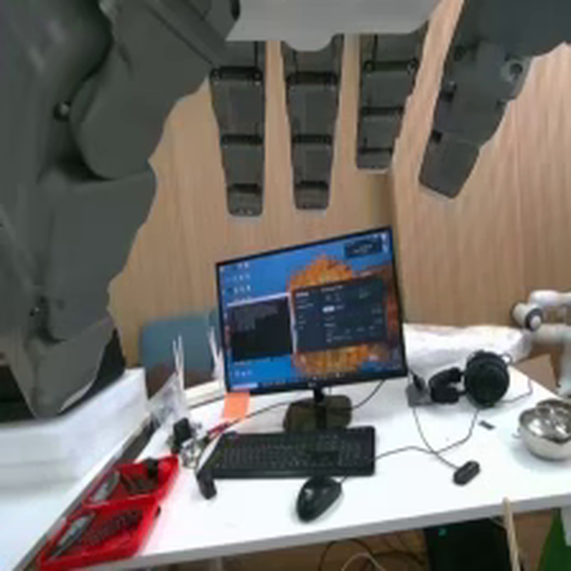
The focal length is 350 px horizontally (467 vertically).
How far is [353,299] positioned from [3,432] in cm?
105.2

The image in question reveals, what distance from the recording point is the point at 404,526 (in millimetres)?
661

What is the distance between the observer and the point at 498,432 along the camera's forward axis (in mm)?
831

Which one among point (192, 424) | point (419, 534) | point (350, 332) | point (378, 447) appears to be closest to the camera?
point (378, 447)

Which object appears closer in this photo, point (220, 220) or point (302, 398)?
point (302, 398)

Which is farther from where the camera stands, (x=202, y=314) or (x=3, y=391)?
(x=202, y=314)

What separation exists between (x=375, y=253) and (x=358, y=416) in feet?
1.194

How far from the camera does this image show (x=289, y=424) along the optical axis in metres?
1.039

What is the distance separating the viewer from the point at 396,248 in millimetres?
2525

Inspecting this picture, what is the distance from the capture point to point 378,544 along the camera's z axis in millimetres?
1635

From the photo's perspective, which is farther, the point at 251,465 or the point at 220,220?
the point at 220,220

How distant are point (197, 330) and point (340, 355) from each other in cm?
179.6

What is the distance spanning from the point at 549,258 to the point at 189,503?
2778 millimetres

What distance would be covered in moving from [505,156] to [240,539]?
8.452 ft

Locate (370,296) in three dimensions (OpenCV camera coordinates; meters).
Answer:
(0.235, 0.028, 1.007)

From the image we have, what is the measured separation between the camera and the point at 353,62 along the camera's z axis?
2666 millimetres

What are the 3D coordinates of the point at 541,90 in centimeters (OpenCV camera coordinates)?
(178.3, -103.2, 244.7)

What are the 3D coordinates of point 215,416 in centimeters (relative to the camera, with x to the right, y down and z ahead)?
(-25.8, 34.9, 121.9)

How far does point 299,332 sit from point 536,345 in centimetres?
226.1

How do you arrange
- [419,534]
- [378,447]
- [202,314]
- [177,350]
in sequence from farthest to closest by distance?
[202,314], [419,534], [177,350], [378,447]

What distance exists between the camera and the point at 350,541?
66.47 inches

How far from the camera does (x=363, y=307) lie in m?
1.011

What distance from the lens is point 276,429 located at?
1045mm
